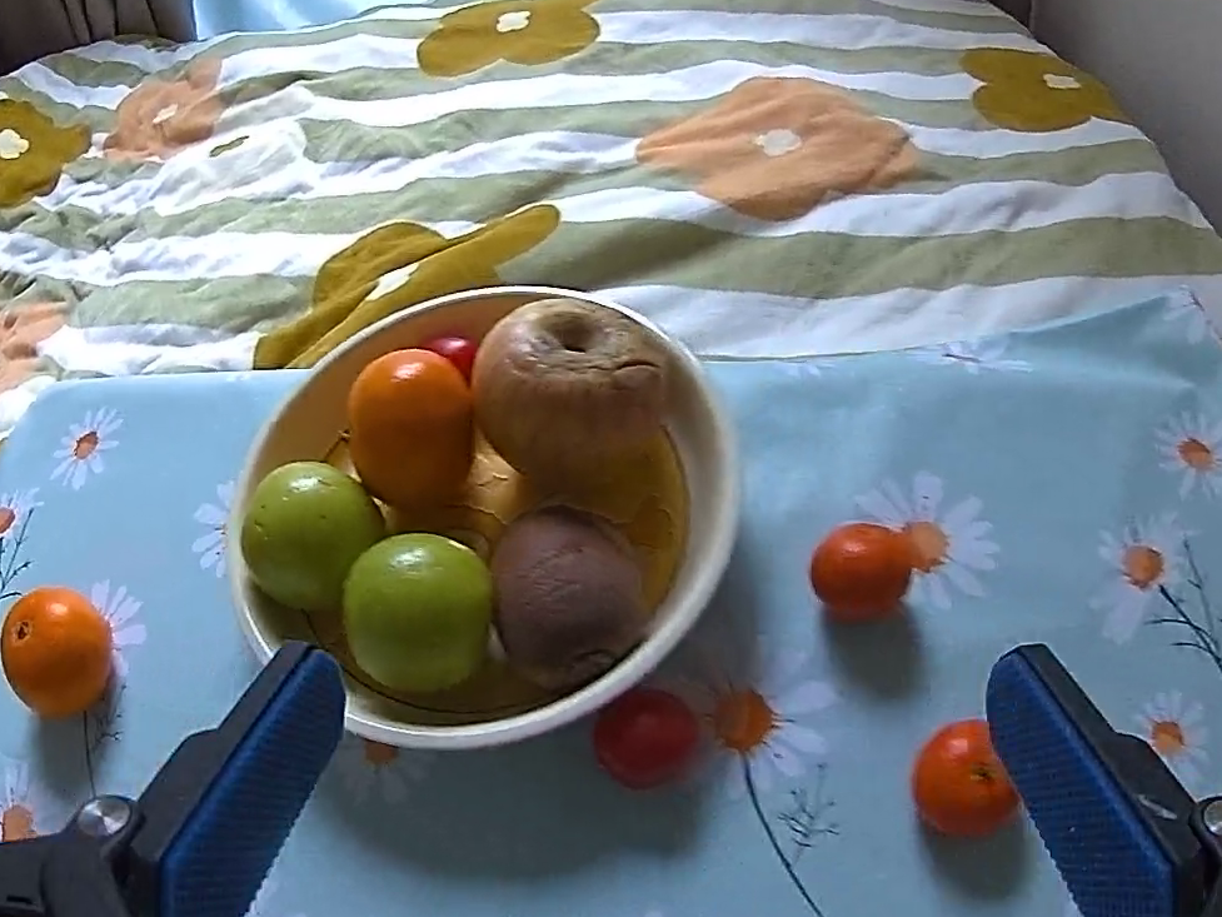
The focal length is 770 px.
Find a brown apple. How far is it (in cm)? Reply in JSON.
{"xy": [573, 385], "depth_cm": 25.3}
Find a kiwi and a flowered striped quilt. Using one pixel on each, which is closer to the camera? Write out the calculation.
Kiwi: at (564, 598), depth ≈ 23.3 cm
Flowered striped quilt: at (533, 145), depth ≈ 78.5 cm
Comparison: 23.3 < 78.5
Answer: kiwi
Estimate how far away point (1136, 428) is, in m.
0.306
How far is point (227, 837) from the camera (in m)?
0.069
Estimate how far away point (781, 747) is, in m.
0.241
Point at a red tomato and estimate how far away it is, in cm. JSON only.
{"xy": [646, 736], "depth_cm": 22.4}
